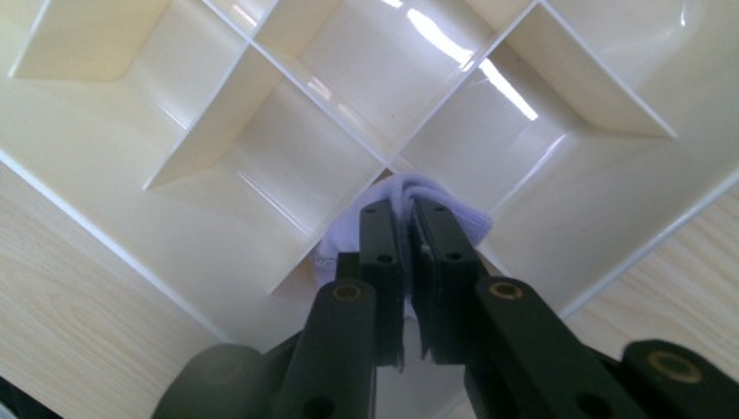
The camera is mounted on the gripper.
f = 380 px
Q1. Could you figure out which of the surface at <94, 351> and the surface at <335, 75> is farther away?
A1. surface at <94, 351>

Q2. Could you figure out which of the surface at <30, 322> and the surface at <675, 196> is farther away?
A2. surface at <30, 322>

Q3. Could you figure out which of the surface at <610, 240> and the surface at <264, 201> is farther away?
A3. surface at <264, 201>

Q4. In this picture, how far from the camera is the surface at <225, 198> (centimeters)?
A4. 16.1

